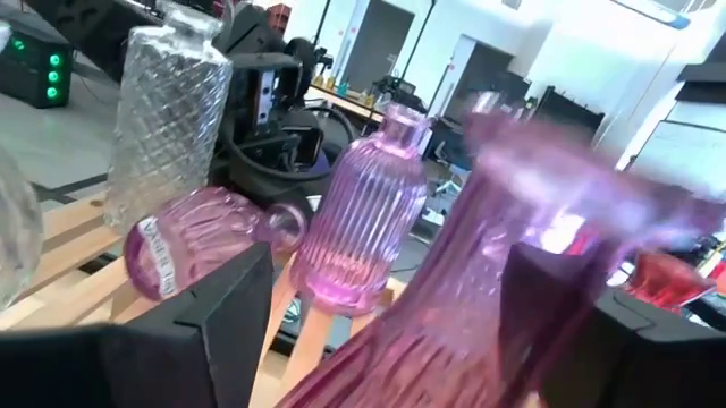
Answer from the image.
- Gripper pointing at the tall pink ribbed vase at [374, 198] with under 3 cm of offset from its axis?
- Yes
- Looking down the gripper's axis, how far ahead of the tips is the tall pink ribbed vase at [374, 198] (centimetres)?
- 10.2 cm
